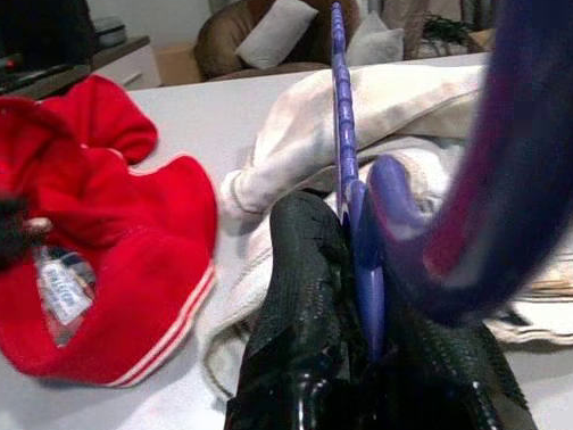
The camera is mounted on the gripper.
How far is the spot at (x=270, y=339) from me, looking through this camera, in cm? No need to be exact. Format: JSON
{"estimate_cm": 6}
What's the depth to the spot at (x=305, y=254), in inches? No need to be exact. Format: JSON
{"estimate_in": 3}
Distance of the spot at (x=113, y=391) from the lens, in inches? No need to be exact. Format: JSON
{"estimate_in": 10}
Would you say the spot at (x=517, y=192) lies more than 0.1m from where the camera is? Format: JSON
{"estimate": false}
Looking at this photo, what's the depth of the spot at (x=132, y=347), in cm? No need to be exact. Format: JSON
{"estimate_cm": 24}
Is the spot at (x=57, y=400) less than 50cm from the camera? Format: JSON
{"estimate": true}
